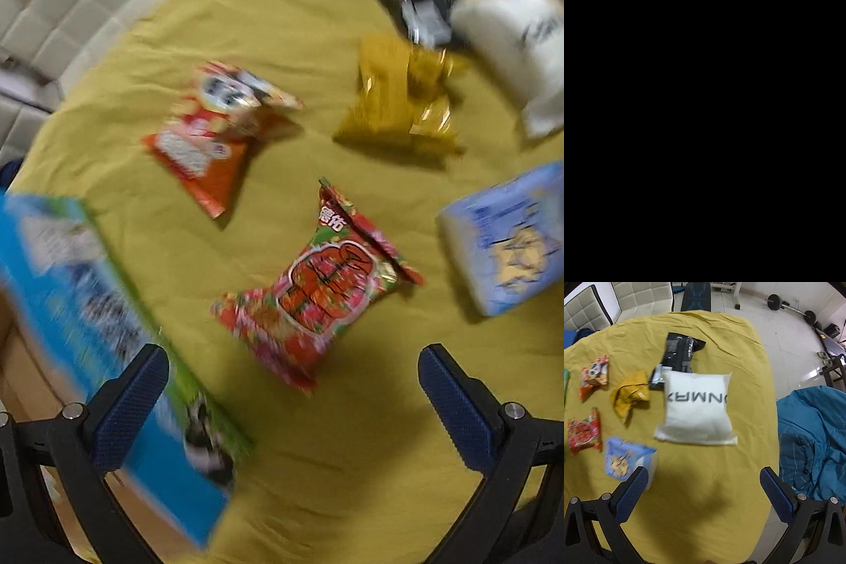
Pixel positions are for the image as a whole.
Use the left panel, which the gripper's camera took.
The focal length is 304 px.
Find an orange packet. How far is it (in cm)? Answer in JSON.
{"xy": [210, 138], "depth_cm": 17.7}
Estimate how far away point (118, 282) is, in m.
0.196
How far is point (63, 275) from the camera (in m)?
0.150
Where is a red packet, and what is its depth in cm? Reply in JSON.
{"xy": [319, 286], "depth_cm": 18.0}
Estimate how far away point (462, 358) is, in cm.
17.2
